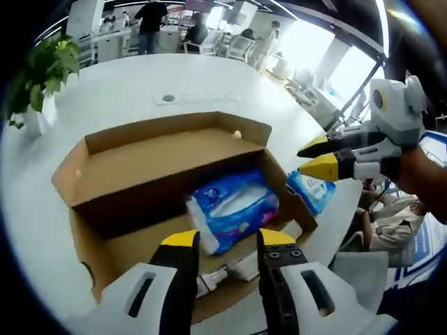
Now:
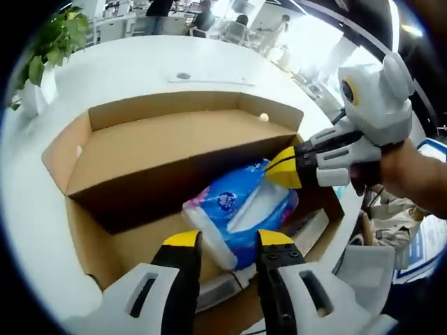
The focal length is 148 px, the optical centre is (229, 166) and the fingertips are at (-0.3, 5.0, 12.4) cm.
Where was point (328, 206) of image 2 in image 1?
[300, 217]
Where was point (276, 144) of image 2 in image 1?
[246, 158]
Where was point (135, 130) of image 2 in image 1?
[126, 152]
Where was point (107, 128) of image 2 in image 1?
[102, 151]
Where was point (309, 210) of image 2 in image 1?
[282, 220]
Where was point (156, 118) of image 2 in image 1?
[144, 141]
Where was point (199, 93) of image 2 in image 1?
[180, 116]
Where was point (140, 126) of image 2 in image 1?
[131, 149]
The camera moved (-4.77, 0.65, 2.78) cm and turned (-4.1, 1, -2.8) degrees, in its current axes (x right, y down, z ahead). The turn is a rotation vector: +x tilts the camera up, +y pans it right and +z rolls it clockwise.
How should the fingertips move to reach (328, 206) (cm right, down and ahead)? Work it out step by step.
Same point in image 1: (300, 217)
Lens distortion: too large to triangulate
Depth ~ 18.3 cm
Right of the camera ~ 15.2 cm
Down from the camera ~ 6.1 cm
Offset = (right, down, depth) - fingertips = (15.2, 6.1, 18.3) - (-0.3, 5.0, 12.4) = (15.5, 1.1, 5.9) cm
Is that point where the fingertips would close? no
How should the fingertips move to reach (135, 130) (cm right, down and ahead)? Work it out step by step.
Same point in image 1: (126, 152)
Lens distortion: too large to triangulate
Depth ~ 16.2 cm
Right of the camera ~ -12.4 cm
Down from the camera ~ -4.8 cm
Offset = (right, down, depth) - fingertips = (-12.4, -4.8, 16.2) - (-0.3, 5.0, 12.4) = (-12.1, -9.8, 3.8) cm
Is that point where the fingertips would close? no
